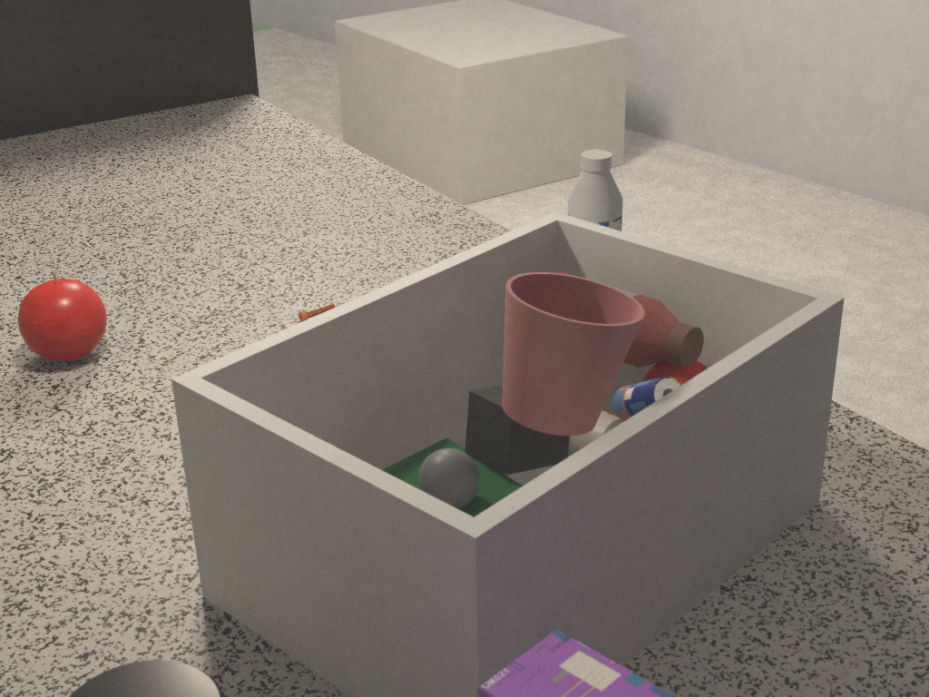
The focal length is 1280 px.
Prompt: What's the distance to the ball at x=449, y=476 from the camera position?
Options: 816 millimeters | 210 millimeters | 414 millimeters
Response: 816 millimeters

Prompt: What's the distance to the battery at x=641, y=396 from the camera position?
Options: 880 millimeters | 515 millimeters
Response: 880 millimeters

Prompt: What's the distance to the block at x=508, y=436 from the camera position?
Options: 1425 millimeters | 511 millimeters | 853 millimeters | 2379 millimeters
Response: 853 millimeters

